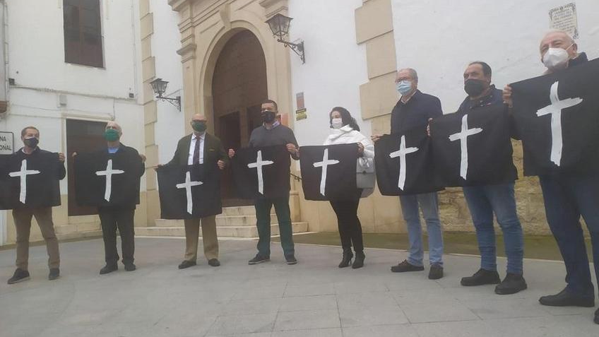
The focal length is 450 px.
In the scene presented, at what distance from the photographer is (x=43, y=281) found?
16.5 feet

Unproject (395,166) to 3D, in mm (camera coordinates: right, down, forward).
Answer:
(894, -20, 4160)

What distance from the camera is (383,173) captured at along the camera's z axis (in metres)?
4.28

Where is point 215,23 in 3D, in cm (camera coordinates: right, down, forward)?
(-202, -347, 1068)

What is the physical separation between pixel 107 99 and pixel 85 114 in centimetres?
76

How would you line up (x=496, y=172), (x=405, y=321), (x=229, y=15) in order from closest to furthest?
1. (x=405, y=321)
2. (x=496, y=172)
3. (x=229, y=15)

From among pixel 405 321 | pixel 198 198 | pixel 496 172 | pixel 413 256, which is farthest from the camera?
pixel 198 198

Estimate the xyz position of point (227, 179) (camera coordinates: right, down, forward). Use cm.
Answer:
(-175, 27, 1073)

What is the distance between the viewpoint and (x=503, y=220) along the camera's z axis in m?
3.34

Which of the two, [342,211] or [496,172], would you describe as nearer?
[496,172]

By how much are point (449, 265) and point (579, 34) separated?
3426mm

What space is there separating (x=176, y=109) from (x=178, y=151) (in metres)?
6.47

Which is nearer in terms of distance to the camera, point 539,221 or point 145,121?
point 539,221

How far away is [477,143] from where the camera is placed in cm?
342

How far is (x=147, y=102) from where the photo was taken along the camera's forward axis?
12.8 m

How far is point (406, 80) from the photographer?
4059mm

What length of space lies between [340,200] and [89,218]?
965cm

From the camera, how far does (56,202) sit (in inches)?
198

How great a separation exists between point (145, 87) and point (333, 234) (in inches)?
318

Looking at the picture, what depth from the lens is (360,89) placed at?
7699 millimetres

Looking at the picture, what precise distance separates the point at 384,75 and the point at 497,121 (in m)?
4.21

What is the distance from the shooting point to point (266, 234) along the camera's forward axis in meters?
5.17
